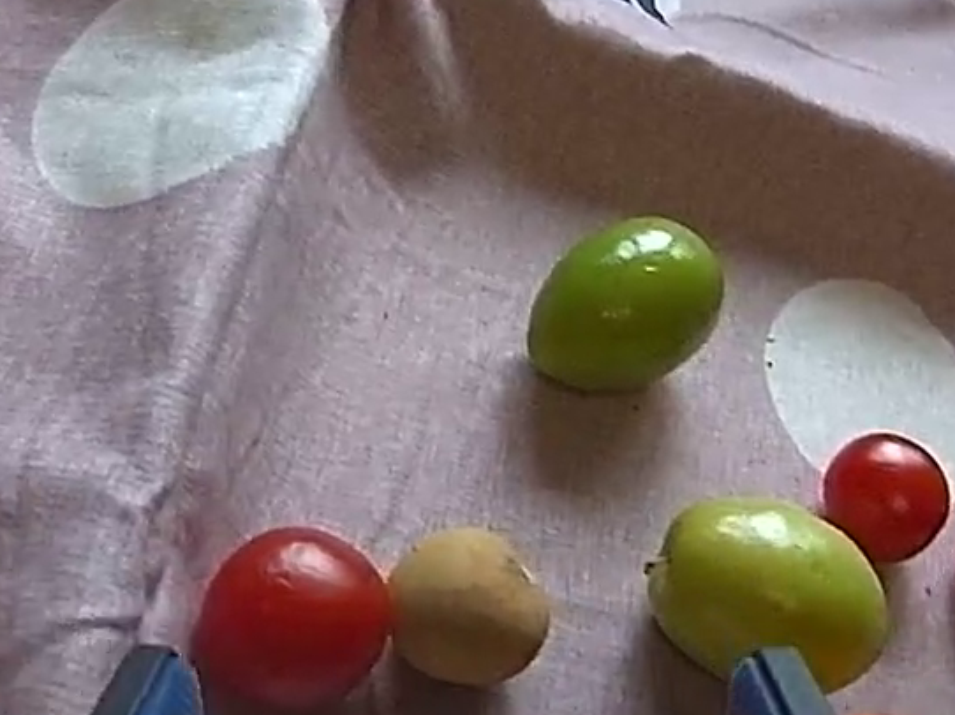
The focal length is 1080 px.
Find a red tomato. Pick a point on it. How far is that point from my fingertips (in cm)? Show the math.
Where the fingertips would meet: pixel (479, 679), depth: about 13.1 cm
Red tomato: pixel (289, 615), depth: about 15.8 cm
Ahead = object depth - fingertip depth = 15.8 - 13.1 = 2.7 cm
Right of the fingertips: about -2.8 cm
Down from the fingertips: about -0.2 cm
Distance = sqrt(ahead^2 + right^2 + down^2) = sqrt(2.7^2 + (-2.8)^2 + (-0.2)^2) = 3.9 cm
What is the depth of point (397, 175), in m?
0.242
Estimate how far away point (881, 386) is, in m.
0.262
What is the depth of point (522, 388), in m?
0.224
